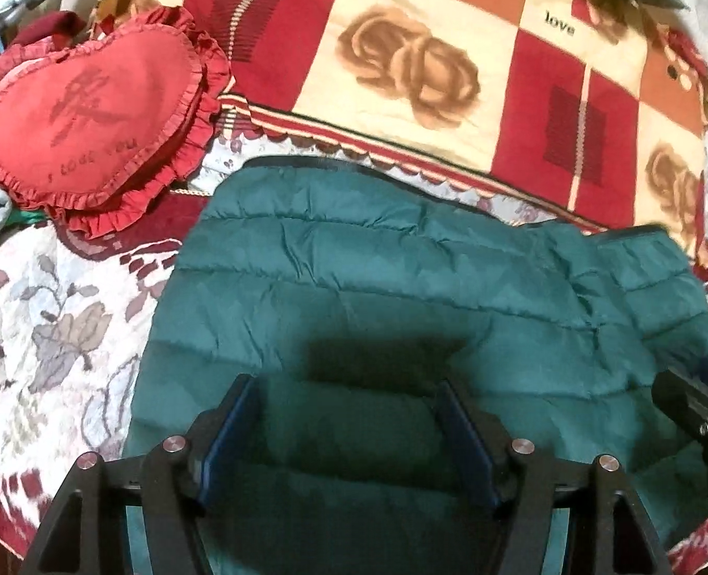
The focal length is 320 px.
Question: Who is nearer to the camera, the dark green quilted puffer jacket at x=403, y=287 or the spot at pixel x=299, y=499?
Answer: Going with the spot at pixel x=299, y=499.

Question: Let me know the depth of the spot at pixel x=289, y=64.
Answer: Depth: 35.4 cm.

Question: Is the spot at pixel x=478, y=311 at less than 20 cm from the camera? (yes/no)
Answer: Yes

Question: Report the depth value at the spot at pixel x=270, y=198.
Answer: It's about 17.4 cm away.

